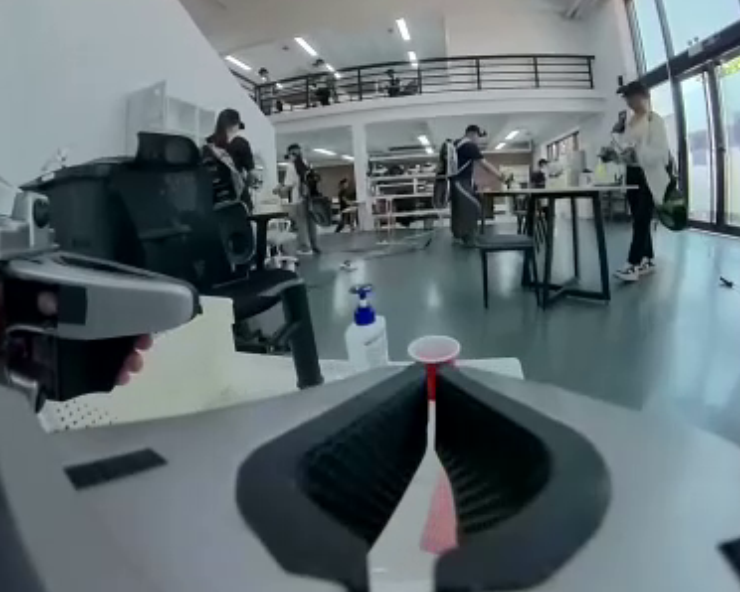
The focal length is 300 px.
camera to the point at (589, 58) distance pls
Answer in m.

3.59

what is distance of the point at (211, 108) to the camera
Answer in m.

3.05

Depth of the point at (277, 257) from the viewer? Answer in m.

3.68

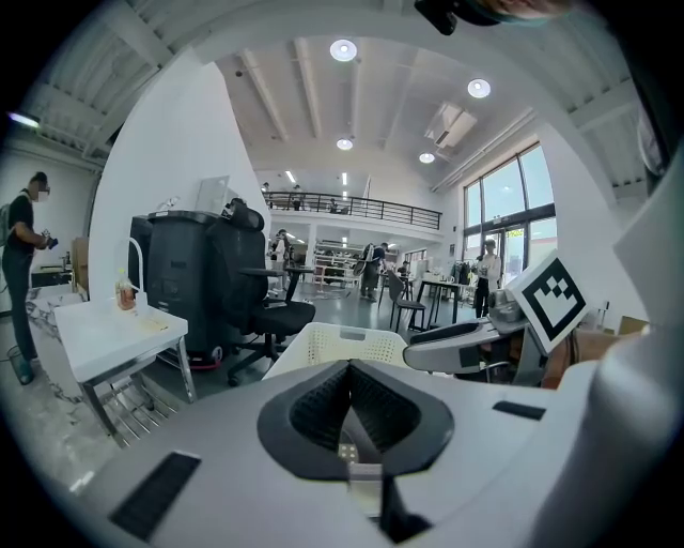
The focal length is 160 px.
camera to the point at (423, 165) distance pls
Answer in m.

5.38

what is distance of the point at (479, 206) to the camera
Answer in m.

4.03

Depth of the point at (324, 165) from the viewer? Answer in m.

5.67

